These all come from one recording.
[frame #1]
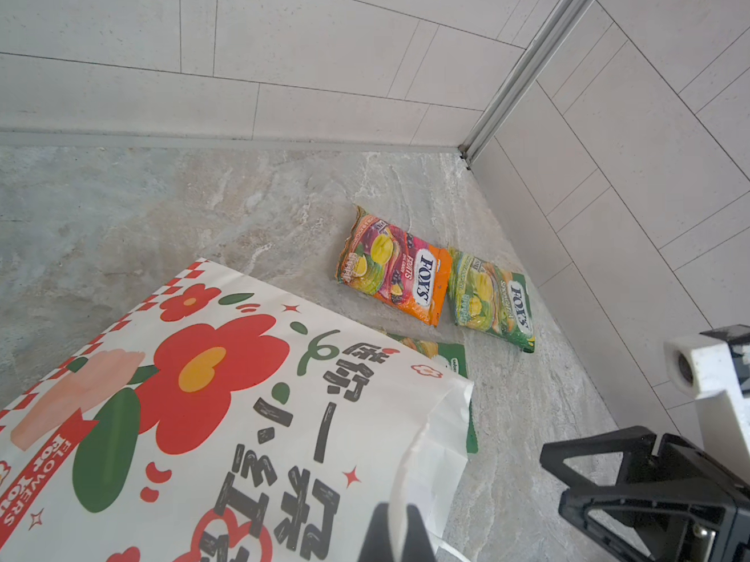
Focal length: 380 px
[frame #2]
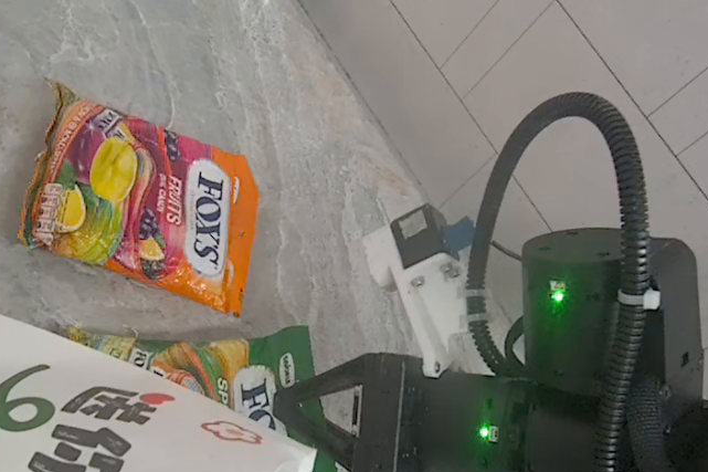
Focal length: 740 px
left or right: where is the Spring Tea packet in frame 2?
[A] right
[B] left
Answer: B
